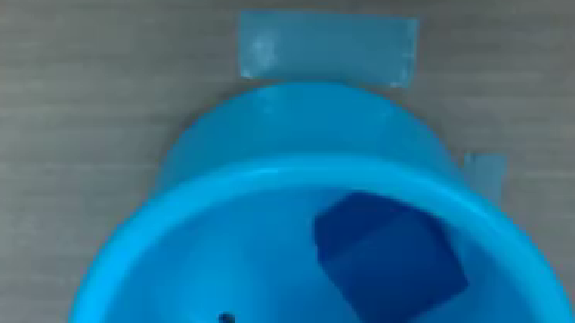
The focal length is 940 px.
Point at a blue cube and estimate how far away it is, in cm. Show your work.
Pixel: (387, 254)
Edge pixels: (352, 195), (420, 313)
Size in the image = √((420 - 352)² + (313 - 195)²) = 136 px
Physical size ≈ 3.4 cm
Distance = focal length · physical size / size in the image = 940 · 3.4 / 136 = 23.5 cm
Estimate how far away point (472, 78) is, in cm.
23.6
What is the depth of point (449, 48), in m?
0.234
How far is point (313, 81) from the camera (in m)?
0.239
